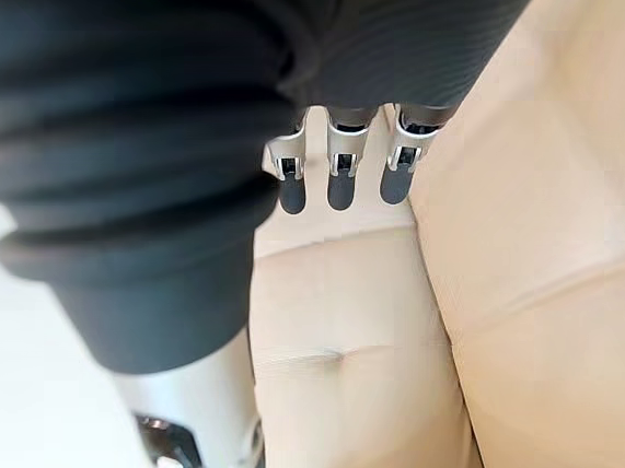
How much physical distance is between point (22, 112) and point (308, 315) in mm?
520

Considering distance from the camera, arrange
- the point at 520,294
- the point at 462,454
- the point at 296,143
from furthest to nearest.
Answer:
the point at 462,454 → the point at 520,294 → the point at 296,143

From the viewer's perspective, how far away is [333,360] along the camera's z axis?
503 millimetres

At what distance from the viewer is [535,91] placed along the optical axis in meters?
0.286

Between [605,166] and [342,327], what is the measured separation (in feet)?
1.246

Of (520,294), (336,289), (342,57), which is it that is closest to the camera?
(342,57)

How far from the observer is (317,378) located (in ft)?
1.637

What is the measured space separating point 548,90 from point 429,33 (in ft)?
0.932

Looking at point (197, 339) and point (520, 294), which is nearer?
point (197, 339)

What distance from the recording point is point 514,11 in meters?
0.065

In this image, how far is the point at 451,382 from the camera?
17.77 inches

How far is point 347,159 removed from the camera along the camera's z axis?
0.544 ft

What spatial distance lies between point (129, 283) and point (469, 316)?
0.436 m

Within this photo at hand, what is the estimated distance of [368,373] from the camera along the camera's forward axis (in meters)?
0.480

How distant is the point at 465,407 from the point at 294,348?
0.828 ft

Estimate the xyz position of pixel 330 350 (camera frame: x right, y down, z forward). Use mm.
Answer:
(27, 180, 508)

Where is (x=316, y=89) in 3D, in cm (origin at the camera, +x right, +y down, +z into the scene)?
(0.1, -3.1, 7.1)

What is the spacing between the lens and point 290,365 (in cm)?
51.9

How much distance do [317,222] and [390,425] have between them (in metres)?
0.330

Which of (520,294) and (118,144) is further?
(520,294)

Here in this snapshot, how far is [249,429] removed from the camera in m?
0.070

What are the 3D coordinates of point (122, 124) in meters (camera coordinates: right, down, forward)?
(-0.024, -0.014, 0.042)

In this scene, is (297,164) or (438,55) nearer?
(438,55)
